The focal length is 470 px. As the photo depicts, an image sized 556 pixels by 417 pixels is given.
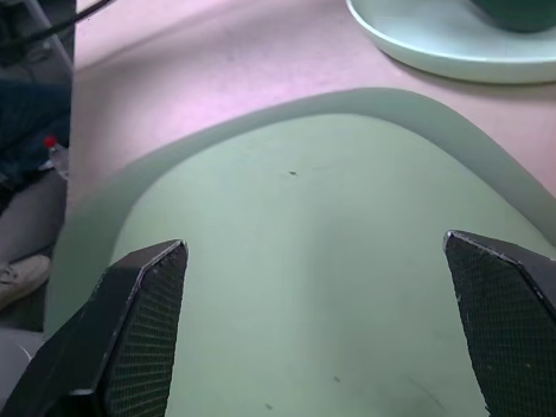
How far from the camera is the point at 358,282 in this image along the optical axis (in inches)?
6.94

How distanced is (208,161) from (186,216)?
0.036m

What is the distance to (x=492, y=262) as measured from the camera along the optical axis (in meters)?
0.081

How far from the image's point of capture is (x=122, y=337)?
0.207ft

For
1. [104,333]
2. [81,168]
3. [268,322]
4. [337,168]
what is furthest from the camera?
[81,168]

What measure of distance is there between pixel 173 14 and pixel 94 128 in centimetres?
13.5

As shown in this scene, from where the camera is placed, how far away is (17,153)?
1.109m

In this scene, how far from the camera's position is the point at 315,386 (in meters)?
0.153

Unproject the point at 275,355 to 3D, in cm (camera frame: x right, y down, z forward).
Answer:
(-0.1, 5.2, 16.4)

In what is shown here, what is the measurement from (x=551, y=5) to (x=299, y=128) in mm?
137

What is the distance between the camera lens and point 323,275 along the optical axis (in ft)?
0.596

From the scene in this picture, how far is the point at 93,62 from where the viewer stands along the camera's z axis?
0.354m

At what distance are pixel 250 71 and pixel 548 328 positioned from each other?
25.8cm

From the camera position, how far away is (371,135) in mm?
226

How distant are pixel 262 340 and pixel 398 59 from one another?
174mm

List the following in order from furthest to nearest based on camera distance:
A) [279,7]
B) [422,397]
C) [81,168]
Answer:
[279,7] > [81,168] > [422,397]

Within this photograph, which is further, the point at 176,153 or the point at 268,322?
the point at 176,153

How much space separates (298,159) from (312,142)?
1.3cm

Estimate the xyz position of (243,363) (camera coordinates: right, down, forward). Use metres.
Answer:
(-0.012, 0.055, 0.164)

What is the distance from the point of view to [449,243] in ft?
0.323

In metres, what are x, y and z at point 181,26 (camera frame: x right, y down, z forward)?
(-0.073, -0.138, 0.357)

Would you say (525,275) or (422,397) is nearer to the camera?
(525,275)

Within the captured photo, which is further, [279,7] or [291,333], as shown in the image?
[279,7]
